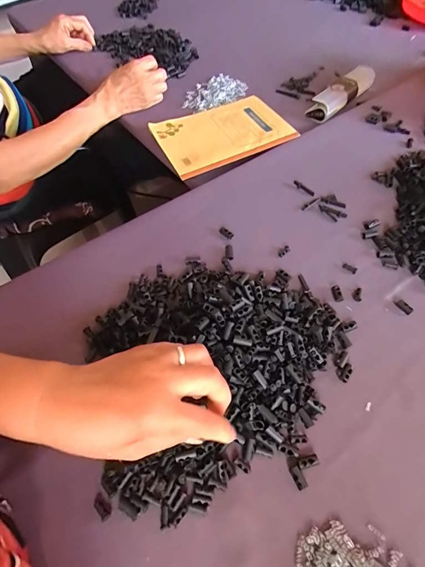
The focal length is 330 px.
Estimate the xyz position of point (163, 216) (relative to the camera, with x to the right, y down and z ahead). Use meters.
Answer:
(-0.066, -0.091, 0.450)

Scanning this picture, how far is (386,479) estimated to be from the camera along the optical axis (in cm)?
28.8

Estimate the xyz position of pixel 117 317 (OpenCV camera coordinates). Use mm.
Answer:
(-100, 35, 348)

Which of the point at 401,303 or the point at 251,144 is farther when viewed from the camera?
the point at 251,144

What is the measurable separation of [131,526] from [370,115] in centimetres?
66.6

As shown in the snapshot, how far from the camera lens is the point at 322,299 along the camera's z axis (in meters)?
0.38

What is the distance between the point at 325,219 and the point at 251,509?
344 mm

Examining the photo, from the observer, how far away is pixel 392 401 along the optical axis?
12.69 inches

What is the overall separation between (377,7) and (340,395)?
39.88 inches

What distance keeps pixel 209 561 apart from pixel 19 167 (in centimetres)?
55.5

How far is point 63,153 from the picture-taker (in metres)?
0.55

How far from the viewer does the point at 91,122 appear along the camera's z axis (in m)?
0.57

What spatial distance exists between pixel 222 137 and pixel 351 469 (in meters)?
0.49

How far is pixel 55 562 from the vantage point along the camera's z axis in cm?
25.6

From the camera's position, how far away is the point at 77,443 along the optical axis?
0.23 meters

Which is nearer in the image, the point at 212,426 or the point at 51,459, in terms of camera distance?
the point at 212,426

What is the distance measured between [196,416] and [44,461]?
0.16 metres

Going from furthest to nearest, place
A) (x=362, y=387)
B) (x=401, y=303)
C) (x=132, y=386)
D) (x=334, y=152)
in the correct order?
(x=334, y=152)
(x=401, y=303)
(x=362, y=387)
(x=132, y=386)

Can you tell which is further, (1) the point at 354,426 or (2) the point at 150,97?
(2) the point at 150,97

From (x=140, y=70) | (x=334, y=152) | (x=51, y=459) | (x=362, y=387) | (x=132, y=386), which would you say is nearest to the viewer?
(x=132, y=386)

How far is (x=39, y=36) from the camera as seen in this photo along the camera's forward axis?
69.9 cm

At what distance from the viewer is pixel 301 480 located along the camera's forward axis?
0.924 feet

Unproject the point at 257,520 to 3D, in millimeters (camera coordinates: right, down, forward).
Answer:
(37, 196, 275)
